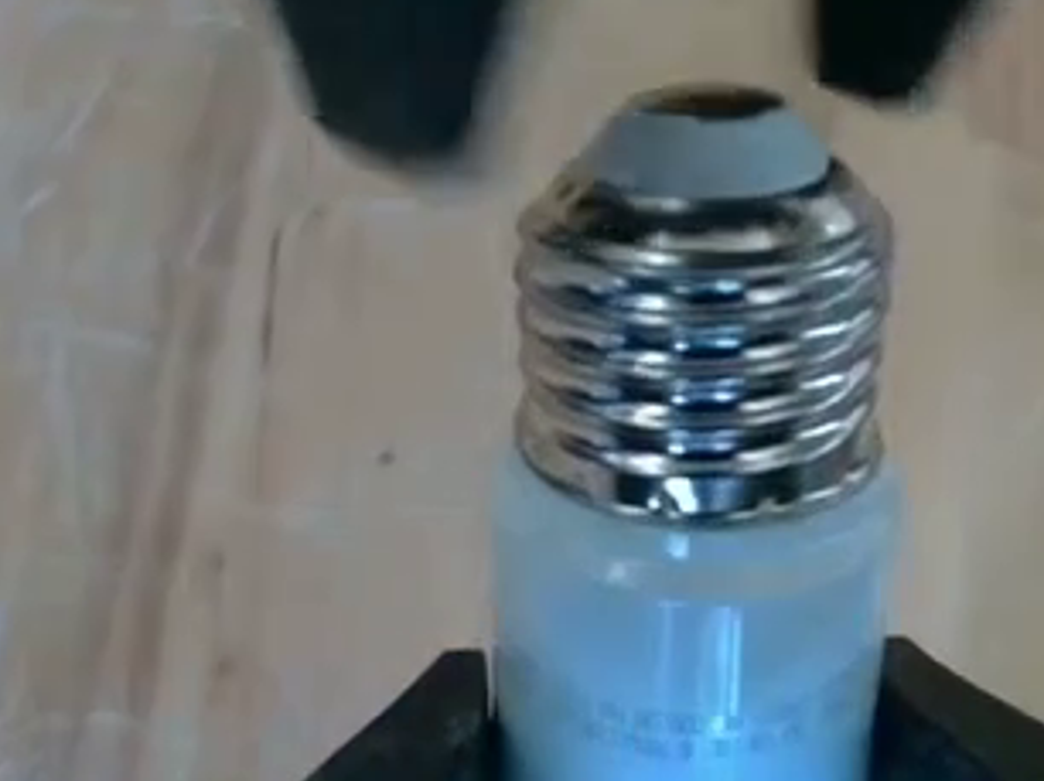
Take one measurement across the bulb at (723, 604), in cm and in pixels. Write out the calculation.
Actual size ≈ 3.0 cm
Opposite edges: (500, 607), (886, 602)
Size in the image = √((886 − 500)² + (607 − 602)²) = 386 px
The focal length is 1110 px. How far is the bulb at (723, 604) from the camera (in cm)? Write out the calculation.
Depth = focal length × actual size ÷ size in the image = 1110 × 3.0 ÷ 386 = 8.6 cm
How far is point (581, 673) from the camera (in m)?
0.082
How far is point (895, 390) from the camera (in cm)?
22.3
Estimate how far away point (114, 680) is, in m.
0.172
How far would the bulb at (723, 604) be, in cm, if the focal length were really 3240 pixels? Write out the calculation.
Depth = focal length × actual size ÷ size in the image = 3240 × 3.0 ÷ 386 = 25.2 cm
